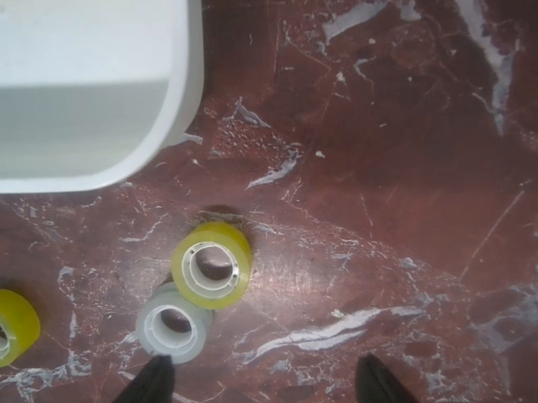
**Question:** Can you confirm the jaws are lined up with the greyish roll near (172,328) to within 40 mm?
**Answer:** no

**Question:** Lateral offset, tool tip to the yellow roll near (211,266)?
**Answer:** left 36 mm

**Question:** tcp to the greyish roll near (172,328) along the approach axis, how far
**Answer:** 80 mm

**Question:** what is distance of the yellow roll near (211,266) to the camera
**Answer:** 185 mm

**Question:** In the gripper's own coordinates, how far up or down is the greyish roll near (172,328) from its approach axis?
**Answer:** down 71 mm

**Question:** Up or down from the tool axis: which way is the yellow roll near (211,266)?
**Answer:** down

